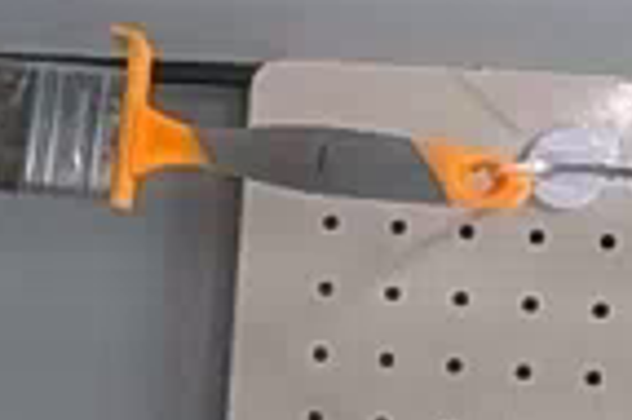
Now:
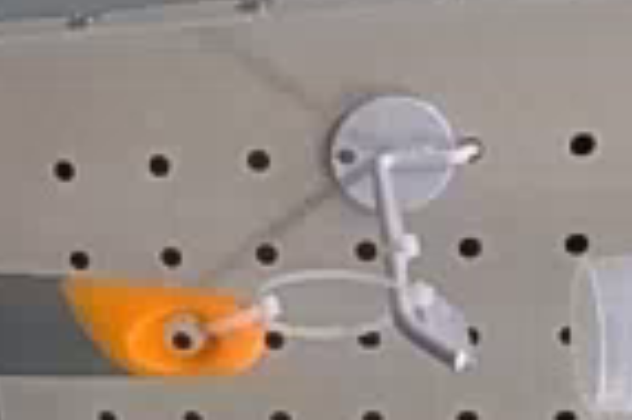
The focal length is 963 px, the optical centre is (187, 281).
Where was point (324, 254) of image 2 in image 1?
[508, 237]
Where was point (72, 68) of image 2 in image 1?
[360, 86]
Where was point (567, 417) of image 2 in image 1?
out of view
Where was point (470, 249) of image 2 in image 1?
[608, 243]
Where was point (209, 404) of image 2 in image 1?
[402, 347]
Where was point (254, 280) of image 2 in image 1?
[455, 248]
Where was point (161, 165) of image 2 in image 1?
hidden
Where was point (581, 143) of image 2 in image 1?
out of view
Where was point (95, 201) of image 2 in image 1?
hidden
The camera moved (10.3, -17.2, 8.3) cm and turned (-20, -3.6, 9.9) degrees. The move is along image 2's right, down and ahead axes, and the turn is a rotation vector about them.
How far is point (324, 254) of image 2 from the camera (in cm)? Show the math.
Match in image 1: (508, 237)
Lens distortion: small
Without the rotation = (508, 237) rotated by (20, 3.6, -9.9) degrees = (566, -194)
Parallax in y = -194 - 254 = -448 px
Pixels from centre = -194 - 281 = -475 px
Depth = (focal length * move down - pixels from centre * move ahead) / parallax = (963 * (-17.2) - (-475) * 8.3) / (-448) = (-16563.6 - (-3942.5)) / (-448) = -12621.1 / (-448) = 28.2 cm
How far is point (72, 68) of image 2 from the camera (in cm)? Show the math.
Match in image 1: (360, 86)
Lens distortion: small
Without the rotation = (360, 86) rotated by (20, 3.6, -9.9) degrees = (381, -352)
Parallax in y = -352 - 68 = -420 px
Pixels from centre = -352 - 281 = -633 px
Depth = (focal length * move down - pixels from centre * move ahead) / parallax = (963 * (-17.2) - (-633) * 8.3) / (-420) = (-16563.6 - (-5253.9)) / (-420) = -11309.7 / (-420) = 26.9 cm
